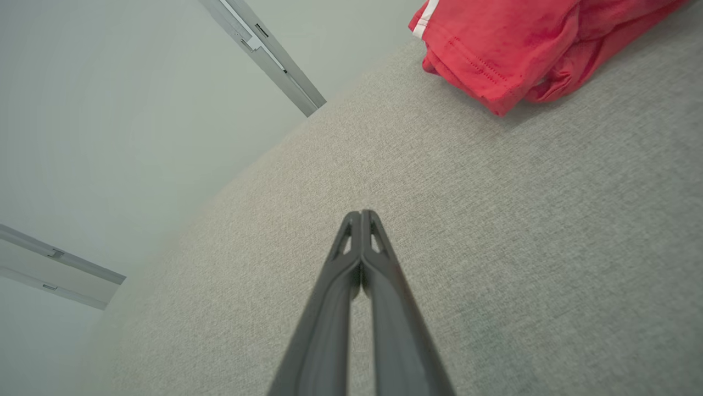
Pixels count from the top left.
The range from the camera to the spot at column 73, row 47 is 575 millimeters.
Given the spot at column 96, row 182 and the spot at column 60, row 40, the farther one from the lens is the spot at column 96, row 182.
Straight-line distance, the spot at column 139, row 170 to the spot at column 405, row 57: 821 millimeters.
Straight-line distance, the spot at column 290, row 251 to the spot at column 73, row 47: 758 millimeters.
